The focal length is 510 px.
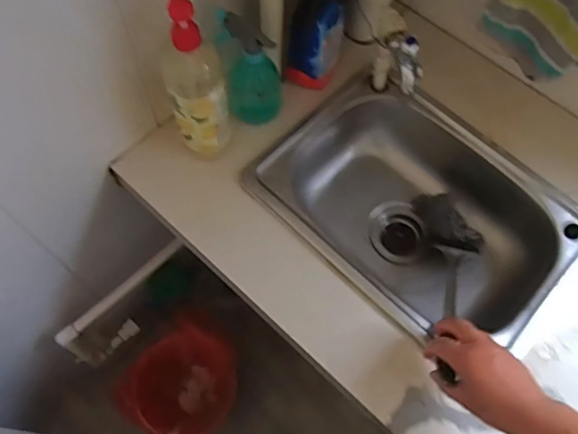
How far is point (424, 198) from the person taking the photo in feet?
2.875

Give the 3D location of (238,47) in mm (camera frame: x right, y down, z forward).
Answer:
(-72, -241, 721)

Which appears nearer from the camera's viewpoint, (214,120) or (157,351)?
(214,120)

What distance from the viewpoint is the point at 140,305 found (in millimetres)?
1172

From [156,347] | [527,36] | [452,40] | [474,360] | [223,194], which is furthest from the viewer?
[156,347]

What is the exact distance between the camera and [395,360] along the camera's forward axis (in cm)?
67.6

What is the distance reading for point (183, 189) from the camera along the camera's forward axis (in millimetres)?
764

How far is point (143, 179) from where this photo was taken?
0.769 metres

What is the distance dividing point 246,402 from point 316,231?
753mm

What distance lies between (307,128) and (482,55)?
1.106 ft

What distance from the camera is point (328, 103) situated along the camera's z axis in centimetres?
85.9

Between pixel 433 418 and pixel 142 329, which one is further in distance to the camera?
pixel 142 329

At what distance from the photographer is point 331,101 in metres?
0.861

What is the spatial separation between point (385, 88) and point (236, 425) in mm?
922

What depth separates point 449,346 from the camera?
58.2 centimetres

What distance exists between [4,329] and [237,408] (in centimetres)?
64.0

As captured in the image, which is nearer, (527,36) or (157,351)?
(527,36)

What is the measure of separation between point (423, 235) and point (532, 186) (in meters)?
0.192

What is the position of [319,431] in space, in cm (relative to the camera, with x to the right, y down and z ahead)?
(8.0, 55.1, 132.6)

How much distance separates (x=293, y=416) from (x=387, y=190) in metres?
0.736

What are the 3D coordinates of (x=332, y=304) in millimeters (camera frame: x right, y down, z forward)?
(60, 120, 706)

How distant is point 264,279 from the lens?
71.5 centimetres

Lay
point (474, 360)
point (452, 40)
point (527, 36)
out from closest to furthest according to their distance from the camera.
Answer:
point (474, 360)
point (527, 36)
point (452, 40)
